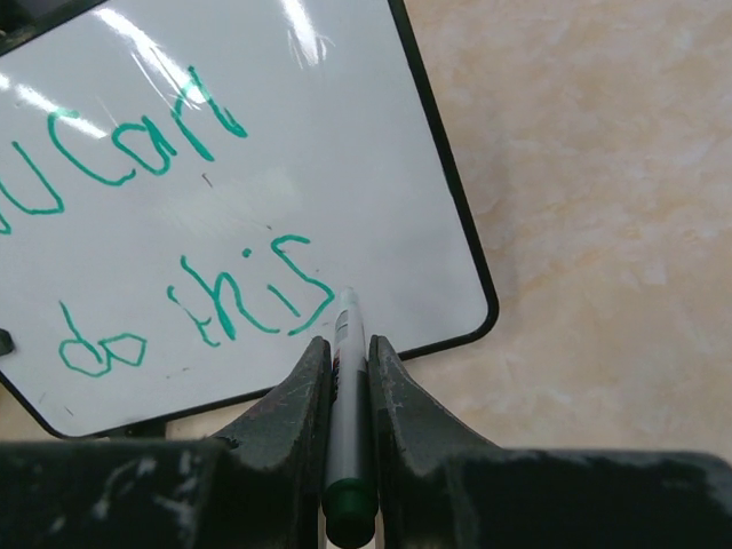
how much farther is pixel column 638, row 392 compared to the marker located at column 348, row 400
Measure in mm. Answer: 140 mm
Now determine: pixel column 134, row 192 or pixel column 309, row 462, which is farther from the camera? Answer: Pixel column 134, row 192
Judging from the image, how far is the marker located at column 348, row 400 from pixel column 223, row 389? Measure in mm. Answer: 202 mm
